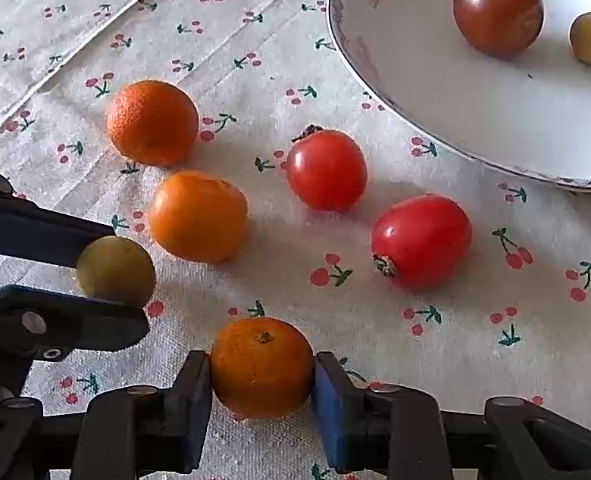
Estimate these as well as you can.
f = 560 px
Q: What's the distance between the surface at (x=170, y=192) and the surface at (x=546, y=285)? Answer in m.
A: 0.136 m
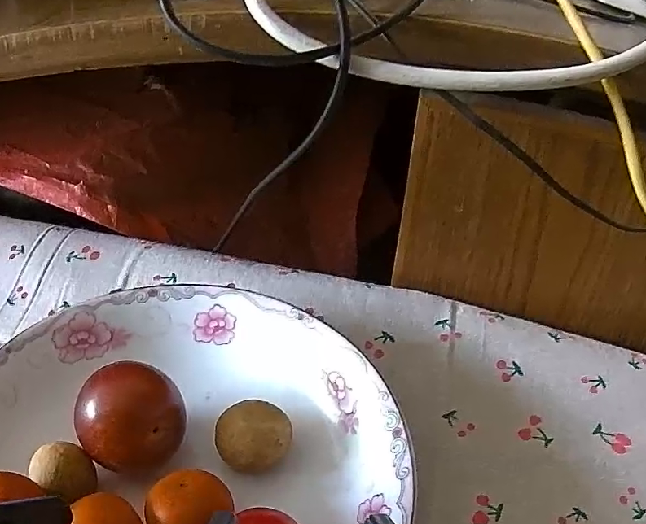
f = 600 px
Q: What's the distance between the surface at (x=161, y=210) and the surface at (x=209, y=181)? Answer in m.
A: 0.038 m
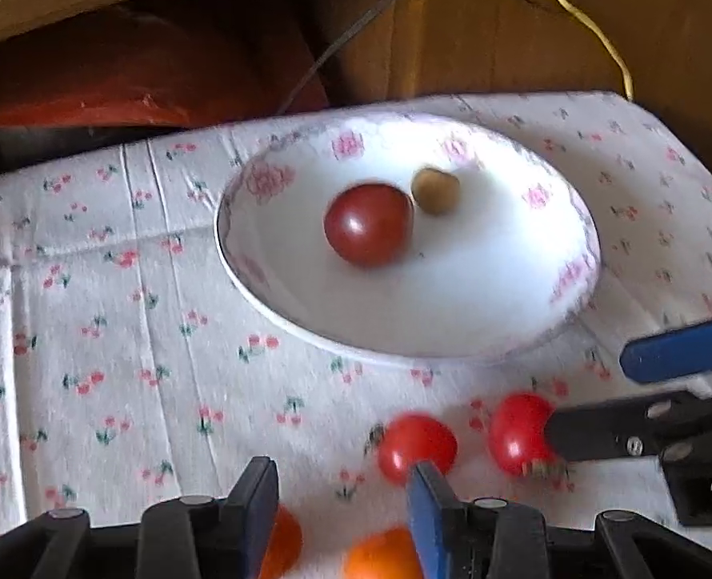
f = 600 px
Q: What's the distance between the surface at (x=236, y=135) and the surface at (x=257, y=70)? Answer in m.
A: 0.133 m
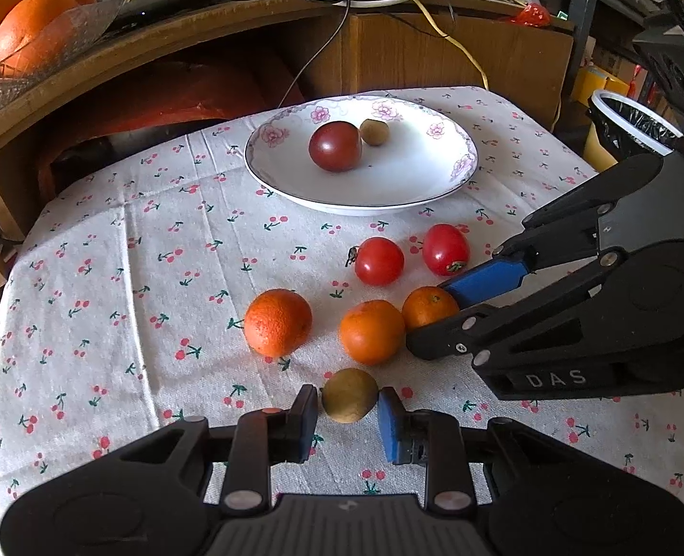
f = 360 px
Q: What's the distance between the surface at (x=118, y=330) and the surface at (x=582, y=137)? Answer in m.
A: 0.973 m
